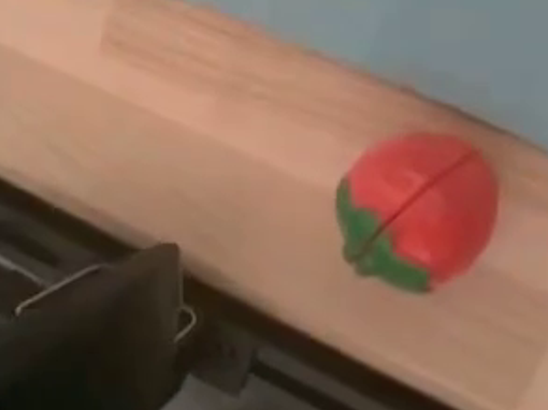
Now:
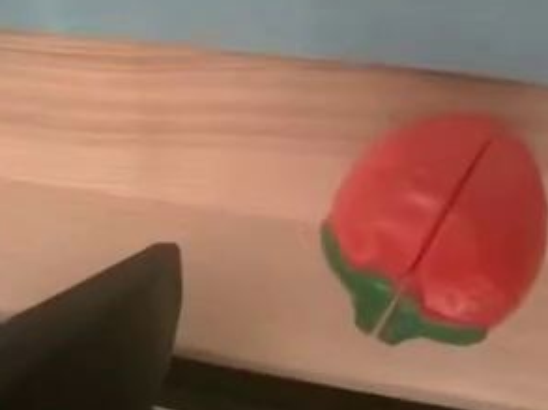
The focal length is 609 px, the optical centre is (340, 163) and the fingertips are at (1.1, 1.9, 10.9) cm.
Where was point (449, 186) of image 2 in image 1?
[435, 172]
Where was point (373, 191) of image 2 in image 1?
[381, 163]
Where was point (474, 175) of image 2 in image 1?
[453, 171]
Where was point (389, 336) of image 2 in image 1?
[366, 265]
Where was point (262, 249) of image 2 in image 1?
[281, 201]
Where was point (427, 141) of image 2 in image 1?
[427, 143]
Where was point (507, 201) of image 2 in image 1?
[471, 196]
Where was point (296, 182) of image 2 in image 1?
[322, 154]
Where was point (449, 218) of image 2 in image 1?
[429, 192]
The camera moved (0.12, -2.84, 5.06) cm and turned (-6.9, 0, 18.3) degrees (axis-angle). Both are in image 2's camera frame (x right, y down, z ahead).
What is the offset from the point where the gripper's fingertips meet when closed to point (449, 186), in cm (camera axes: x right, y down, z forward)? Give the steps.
In image 1: (435, 172)
Lens distortion: small
With the camera's turn undone = (435, 172) rotated by (6.9, 0, -18.3) degrees = (422, 69)
Disparity in y = 69 − 186 = -117 px
Pixels from centre = 69 − 163 = -94 px
Depth = (focal length × move down − pixels from centre × move ahead) / disparity = (609 × (-2.84) − (-94) × 5.06) / (-117) = (-1729.56 − (-475.64)) / (-117) = -1253.92 / (-117) = 10.7 cm
Right of the camera = (x − centre x) × depth / focal length = (449 − 340) × 10.7 / 609 = 1.9 cm
Down from the camera = (y − centre y) × depth / focal length = (186 − 163) × 10.7 / 609 = 0.4 cm
Offset = (right, down, depth) − fingertips = (1.9, 0.4, 10.7) − (1.1, 1.9, 10.9) = (0.8, -1.5, -0.2) cm
Between the fingers? maybe
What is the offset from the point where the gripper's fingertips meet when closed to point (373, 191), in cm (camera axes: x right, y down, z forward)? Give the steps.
In image 1: (381, 163)
Lens distortion: small
With the camera's turn undone = (381, 163) rotated by (6.9, 0, -18.3) degrees = (368, 78)
Disparity in y = 78 − 191 = -113 px
Pixels from centre = 78 − 163 = -85 px
Depth = (focal length × move down − pixels from centre × move ahead) / disparity = (609 × (-2.84) − (-85) × 5.06) / (-113) = (-1729.56 − (-430.1)) / (-113) = -1299.46 / (-113) = 11.5 cm
Right of the camera = (x − centre x) × depth / focal length = (373 − 340) × 11.5 / 609 = 0.6 cm
Down from the camera = (y − centre y) × depth / focal length = (191 − 163) × 11.5 / 609 = 0.5 cm
Offset = (right, down, depth) − fingertips = (0.6, 0.5, 11.5) − (1.1, 1.9, 10.9) = (-0.5, -1.4, 0.6) cm
Between the fingers? maybe
